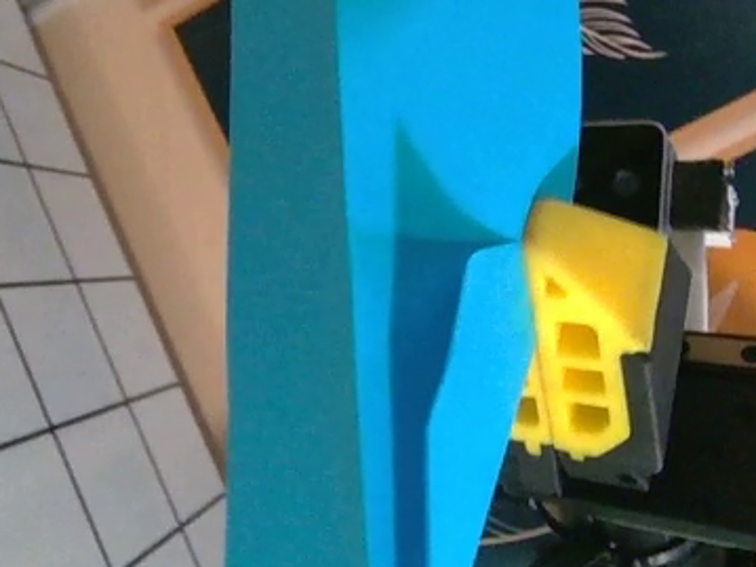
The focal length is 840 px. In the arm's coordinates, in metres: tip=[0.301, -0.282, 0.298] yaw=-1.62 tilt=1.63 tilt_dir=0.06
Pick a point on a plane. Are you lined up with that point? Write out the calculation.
Plane: pixel (386, 243)
Where the gripper would land, going straight down: left of the picture
Error right in the picture ≈ -0.007 m (measured parallel to the ground, though from here the point appears right of the landing spot)
Error up in the picture ≈ 0.061 m
Picture right, in the arm's axes = (cos(yaw), sin(yaw)) = (cos(-1.62), sin(-1.62)) = (-0.049, -0.999)
Picture up, in the arm's axes = (-sin(yaw), cos(yaw)) = (0.999, -0.049)
Move = error right · picture right + error up · picture up = -0.007 · (-0.049, -0.999) + 0.061 · (0.999, -0.049) = (0.061, 0.004) m
New position = tip + move = (0.301, -0.282) + (0.061, 0.004) = (0.362, -0.278) m
Length of the move = √(0.061² + 0.004²) = 0.061 m
Lined up (within 0.02 m)? 0.061 ≥ 0.02, so no
